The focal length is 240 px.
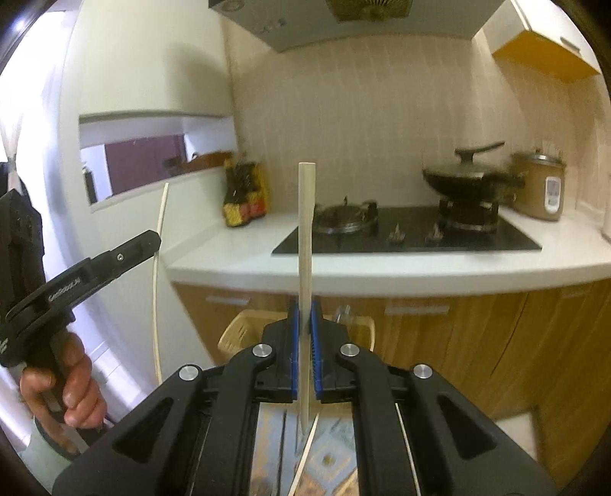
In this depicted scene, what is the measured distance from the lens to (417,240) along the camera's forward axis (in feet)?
1.746

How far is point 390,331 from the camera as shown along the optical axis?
500 mm

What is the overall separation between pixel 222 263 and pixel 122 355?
42.2 centimetres

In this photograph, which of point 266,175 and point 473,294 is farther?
point 266,175

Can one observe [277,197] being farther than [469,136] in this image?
Yes

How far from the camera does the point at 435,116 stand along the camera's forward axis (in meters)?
0.730

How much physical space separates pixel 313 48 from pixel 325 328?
1.108m

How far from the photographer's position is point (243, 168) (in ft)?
2.999

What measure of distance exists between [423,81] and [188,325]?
1298 millimetres

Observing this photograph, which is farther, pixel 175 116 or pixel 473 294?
pixel 175 116

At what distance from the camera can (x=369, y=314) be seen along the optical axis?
0.493m

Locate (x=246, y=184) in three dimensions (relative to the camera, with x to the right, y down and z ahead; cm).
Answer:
(-24.0, -26.9, 93.3)

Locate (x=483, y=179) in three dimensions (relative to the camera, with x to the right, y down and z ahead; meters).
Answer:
(0.447, -0.172, 0.443)

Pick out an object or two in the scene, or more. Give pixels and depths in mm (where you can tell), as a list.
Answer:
- yellow basket (239, 332): 310 mm
- single chopstick (306, 228)

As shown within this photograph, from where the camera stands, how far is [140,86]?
1.528 feet

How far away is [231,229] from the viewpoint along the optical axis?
90.7cm

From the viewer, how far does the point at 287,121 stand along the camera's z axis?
92.5 cm

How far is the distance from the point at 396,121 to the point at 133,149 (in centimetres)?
165.3
